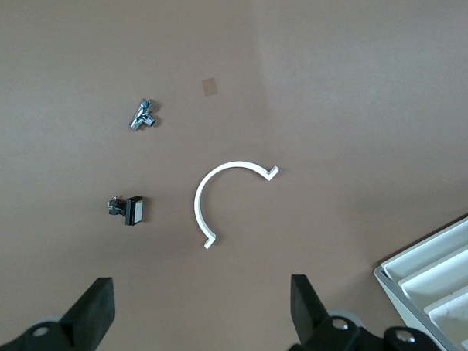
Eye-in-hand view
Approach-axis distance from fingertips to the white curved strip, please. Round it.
That'd be 38cm.
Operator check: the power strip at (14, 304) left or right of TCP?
I can't spot any power strip.
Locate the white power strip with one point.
I can't spot any white power strip.
